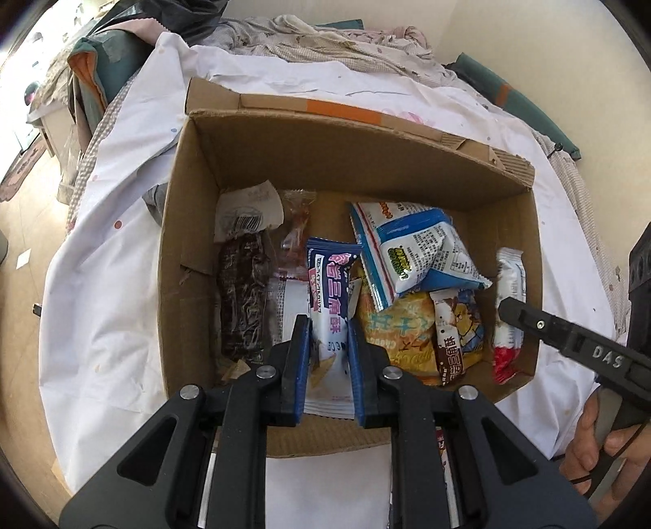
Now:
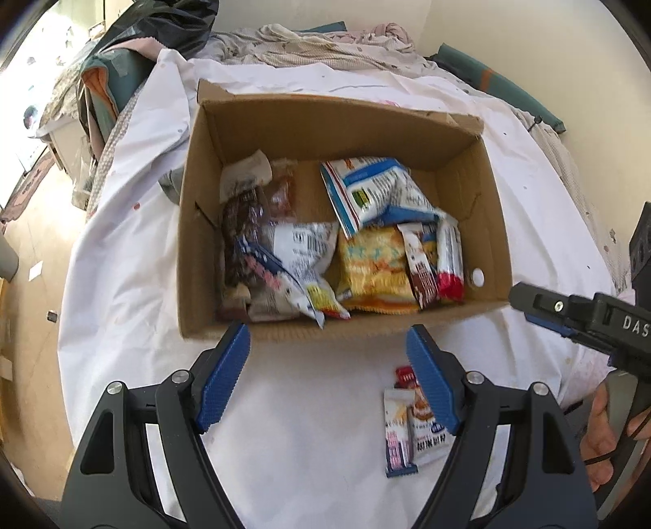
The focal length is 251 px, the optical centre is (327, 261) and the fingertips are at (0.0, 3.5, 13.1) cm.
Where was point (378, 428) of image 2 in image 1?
[383, 492]
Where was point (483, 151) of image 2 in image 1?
[532, 206]
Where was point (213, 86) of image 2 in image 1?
[212, 85]
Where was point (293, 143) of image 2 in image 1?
[312, 172]
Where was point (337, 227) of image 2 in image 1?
[359, 286]
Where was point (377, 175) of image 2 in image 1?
[421, 231]
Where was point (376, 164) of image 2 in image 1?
[419, 214]
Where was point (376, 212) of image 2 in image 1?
[415, 280]
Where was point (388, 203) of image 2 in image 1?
[429, 268]
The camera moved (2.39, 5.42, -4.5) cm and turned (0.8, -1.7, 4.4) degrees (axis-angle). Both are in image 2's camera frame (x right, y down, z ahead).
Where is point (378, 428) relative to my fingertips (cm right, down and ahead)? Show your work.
Same point in image 1: (383, 492)
Lens distortion: too large to triangulate
Depth ≈ 18.9 cm
Right of the camera ≈ 4.7 cm
Down from the camera ≈ 15.3 cm
From the fingertips = (right, down, depth) - fingertips = (4.7, 15.3, 18.9) - (0.0, 3.5, 13.1) = (4.7, 11.8, 5.8) cm
If I closed now, would that point be between the fingertips? no
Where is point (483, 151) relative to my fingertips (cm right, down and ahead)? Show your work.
Same point in image 1: (532, 206)
Lens distortion: too large to triangulate
Depth ≈ 20.8 cm
Right of the camera ≈ 16.4 cm
Down from the camera ≈ -11.5 cm
From the fingertips = (right, down, depth) - fingertips = (16.4, -11.5, 20.8) - (0.0, 3.5, 13.1) = (16.4, -15.0, 7.7) cm
If I closed now, would that point be between the fingertips? no
